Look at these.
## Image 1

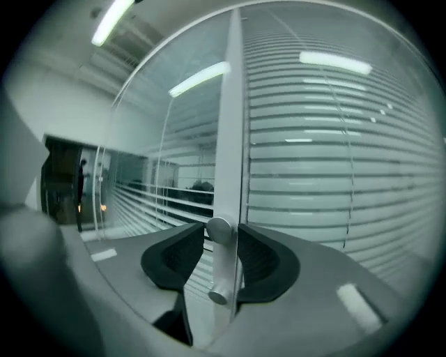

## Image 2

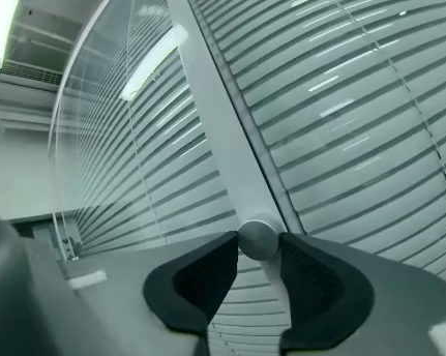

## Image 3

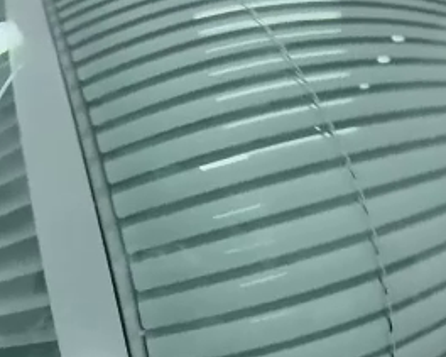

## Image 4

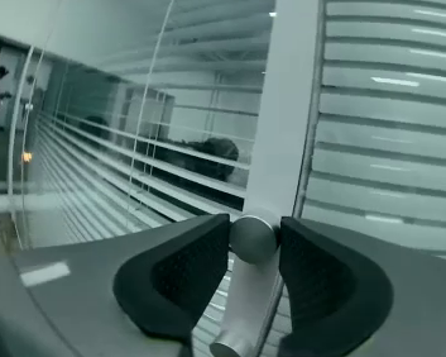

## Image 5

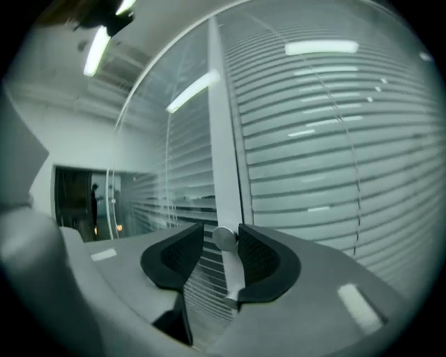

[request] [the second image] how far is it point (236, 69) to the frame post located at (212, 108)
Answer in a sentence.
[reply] That's roughly 6.5 cm.
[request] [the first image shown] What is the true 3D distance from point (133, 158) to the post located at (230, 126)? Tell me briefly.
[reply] Approximately 37.1 cm.
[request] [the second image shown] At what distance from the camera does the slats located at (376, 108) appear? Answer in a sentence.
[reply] Its depth is about 8.2 cm.
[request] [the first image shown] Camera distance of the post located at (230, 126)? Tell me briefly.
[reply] Around 13.1 cm.
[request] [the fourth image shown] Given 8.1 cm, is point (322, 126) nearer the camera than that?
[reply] no
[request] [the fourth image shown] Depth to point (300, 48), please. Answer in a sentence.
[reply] It's about 9.1 cm away.
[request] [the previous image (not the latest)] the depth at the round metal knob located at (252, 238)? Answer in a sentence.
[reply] It's roughly 11.3 cm from the lens.
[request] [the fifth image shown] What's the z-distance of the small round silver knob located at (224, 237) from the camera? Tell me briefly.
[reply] 11.1 cm.
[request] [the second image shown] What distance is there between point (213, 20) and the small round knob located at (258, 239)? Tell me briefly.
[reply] Estimated: 26.8 cm.
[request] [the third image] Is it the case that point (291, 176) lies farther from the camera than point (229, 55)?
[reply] no
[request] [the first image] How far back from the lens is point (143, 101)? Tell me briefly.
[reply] Looks like 34.6 cm.
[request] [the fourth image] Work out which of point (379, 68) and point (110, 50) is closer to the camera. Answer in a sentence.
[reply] That's point (379, 68).
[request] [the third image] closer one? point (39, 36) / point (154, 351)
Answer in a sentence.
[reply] It's point (154, 351).
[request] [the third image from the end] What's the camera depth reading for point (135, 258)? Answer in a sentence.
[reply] The depth is 13.2 cm.
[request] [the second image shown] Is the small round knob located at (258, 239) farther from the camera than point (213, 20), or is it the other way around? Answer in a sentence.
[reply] Point (213, 20) is the farther one.
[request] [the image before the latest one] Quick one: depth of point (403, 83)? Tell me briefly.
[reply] Depth: 8.7 cm.
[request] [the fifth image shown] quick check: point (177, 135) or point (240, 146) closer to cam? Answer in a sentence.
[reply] Point (240, 146) is nearer the lens.
